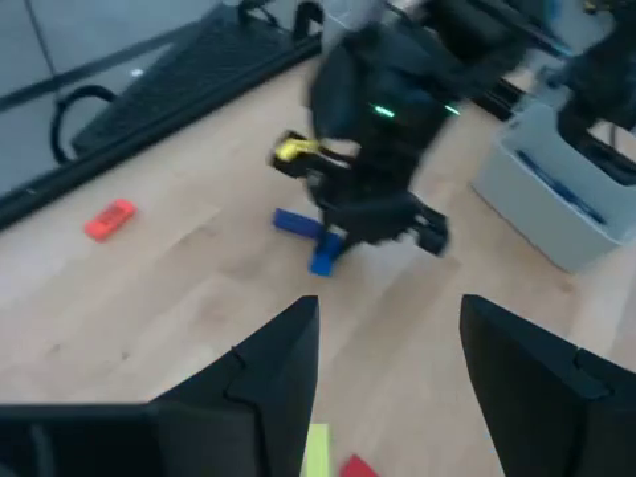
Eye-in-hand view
What's the 3D distance the spot at pixel <248, 49> to the spot at pixel <520, 194>, in mm?
The vector from the spot at pixel <248, 49> to the spot at pixel <520, 194> has a length of 813 mm.
Compare the depth of the spot at pixel <411, 362> and the spot at pixel <520, 194>; which is closer to the camera?
Comparing the spot at pixel <411, 362> with the spot at pixel <520, 194>, the nearer to the camera is the spot at pixel <411, 362>.
Work out how far the spot at pixel <4, 290> is from the camera's viewpoint. Use mm.
In this image, the depth of the spot at pixel <4, 290> is roughly 380 mm.
